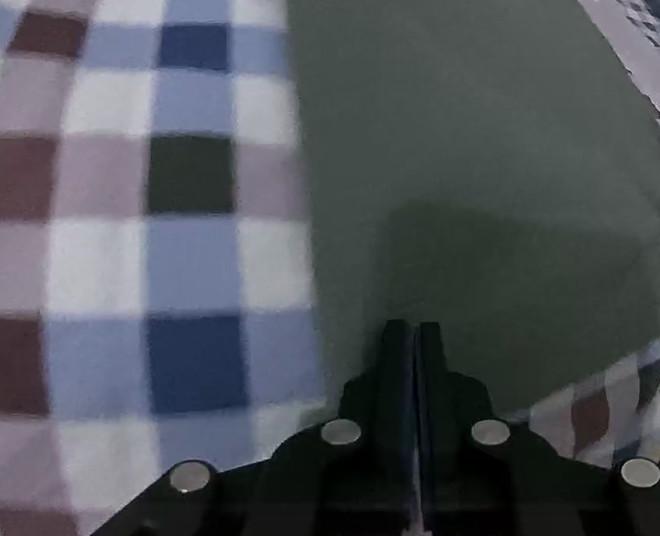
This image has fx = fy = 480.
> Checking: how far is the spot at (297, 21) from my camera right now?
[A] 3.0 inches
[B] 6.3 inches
B
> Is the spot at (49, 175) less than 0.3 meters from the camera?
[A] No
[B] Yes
B
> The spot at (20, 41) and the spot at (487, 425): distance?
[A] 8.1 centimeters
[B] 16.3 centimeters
B
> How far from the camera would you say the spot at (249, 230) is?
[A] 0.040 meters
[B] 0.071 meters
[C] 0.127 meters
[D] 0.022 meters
C
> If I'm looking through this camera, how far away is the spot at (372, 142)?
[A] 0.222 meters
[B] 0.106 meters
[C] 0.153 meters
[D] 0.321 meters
C
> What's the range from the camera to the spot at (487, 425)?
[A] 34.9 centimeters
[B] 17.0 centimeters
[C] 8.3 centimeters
C
